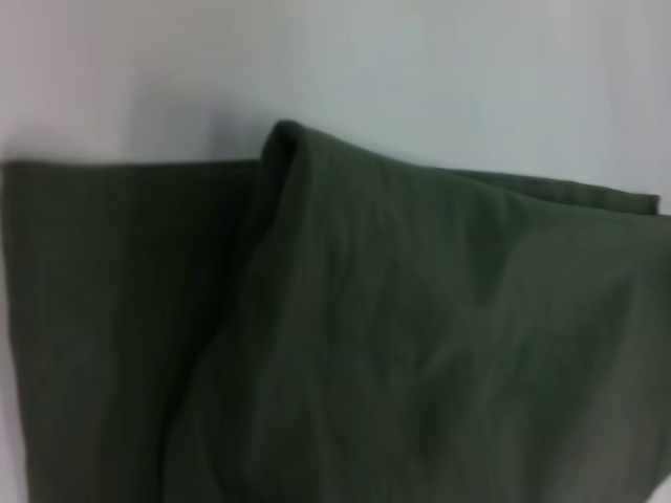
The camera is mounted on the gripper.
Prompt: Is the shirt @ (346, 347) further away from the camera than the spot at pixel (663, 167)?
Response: no

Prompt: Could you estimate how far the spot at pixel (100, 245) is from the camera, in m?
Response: 0.172 m

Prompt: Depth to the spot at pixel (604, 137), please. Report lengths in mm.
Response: 464 mm

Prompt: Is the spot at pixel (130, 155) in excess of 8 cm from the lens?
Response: yes

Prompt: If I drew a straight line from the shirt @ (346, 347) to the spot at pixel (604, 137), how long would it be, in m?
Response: 0.327 m

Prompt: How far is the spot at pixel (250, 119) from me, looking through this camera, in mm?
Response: 219 mm

